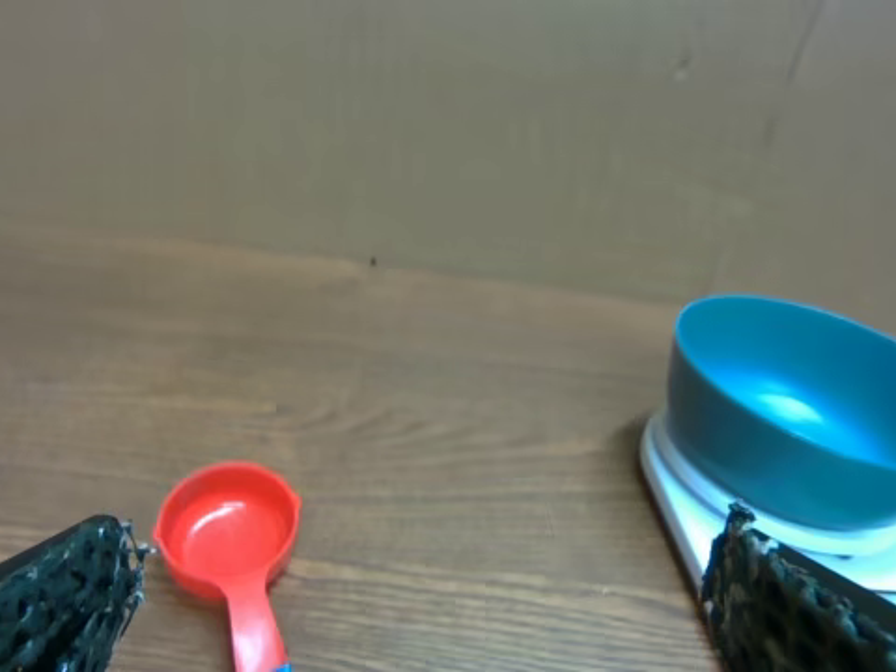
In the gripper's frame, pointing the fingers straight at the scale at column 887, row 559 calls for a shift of 10 inches to the right and 7 inches down.
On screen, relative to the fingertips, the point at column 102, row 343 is higher.
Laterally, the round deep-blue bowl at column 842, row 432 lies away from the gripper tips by 11 inches to the right.
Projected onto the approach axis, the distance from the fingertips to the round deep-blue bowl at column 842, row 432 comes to 10 inches.
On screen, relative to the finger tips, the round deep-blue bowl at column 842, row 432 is higher.
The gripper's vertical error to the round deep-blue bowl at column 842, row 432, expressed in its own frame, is 6 inches down.
